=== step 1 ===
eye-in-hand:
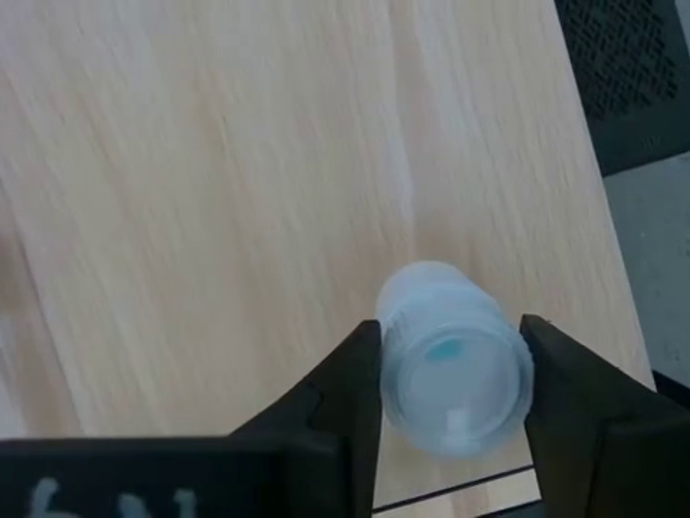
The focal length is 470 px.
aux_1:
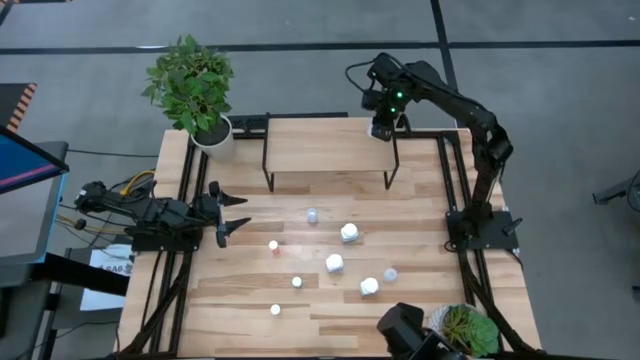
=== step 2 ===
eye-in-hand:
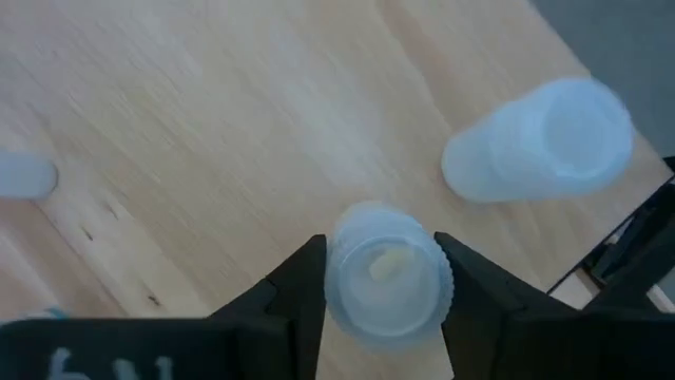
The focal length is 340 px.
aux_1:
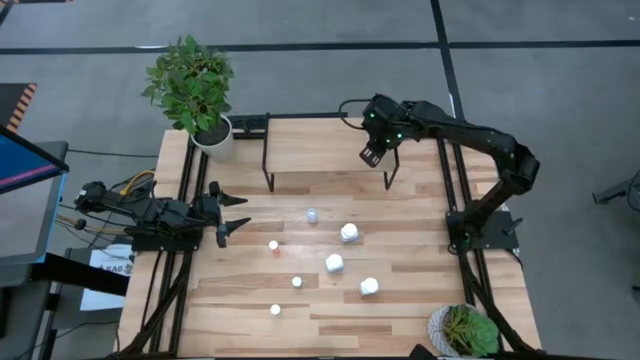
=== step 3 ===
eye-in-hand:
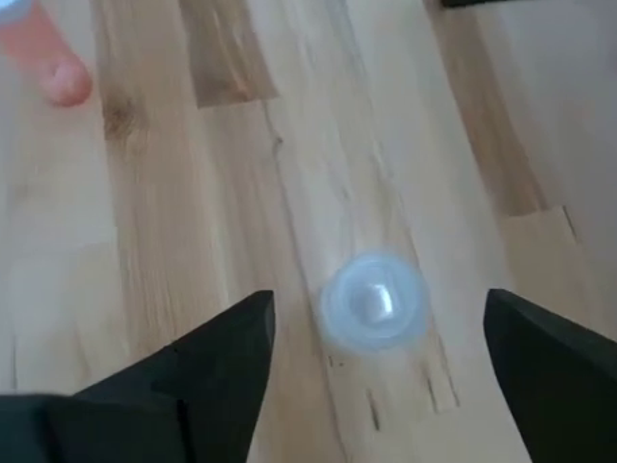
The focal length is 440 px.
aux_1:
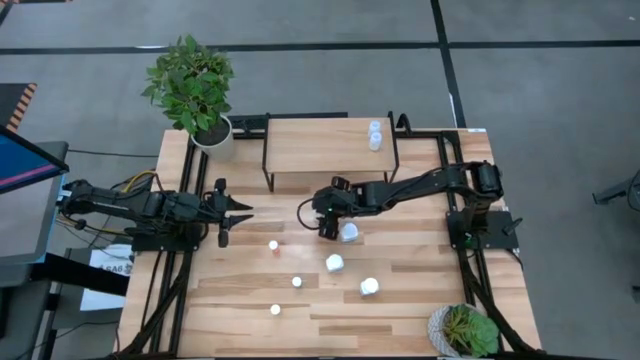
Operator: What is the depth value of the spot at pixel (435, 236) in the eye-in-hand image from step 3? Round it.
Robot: 8 in
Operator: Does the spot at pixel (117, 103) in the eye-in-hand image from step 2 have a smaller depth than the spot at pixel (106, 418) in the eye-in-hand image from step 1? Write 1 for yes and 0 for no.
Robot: 1
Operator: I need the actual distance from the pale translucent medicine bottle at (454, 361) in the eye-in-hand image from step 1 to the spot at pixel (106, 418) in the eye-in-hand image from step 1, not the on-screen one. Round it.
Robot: 5 in
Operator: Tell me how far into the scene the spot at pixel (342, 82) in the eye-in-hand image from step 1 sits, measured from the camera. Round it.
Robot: 6 in
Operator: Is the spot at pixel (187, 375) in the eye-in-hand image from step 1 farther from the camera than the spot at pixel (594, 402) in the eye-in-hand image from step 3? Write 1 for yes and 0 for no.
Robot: 1
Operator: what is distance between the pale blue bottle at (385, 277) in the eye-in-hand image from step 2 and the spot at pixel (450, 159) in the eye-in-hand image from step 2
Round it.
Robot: 3 in
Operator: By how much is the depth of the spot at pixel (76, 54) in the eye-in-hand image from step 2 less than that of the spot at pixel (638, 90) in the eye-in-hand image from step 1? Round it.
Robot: 17 in
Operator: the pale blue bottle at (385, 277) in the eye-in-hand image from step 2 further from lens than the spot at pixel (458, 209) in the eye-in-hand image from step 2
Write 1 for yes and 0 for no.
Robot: 0
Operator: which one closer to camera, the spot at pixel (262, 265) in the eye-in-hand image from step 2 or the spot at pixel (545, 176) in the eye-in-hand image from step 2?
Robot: The spot at pixel (545, 176) in the eye-in-hand image from step 2
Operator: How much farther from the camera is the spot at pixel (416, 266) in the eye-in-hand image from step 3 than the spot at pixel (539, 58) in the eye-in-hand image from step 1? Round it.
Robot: 2 in
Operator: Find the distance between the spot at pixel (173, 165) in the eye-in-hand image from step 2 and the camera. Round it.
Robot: 6 in
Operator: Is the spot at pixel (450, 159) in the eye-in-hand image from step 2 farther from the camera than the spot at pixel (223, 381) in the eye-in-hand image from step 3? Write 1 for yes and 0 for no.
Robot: 1
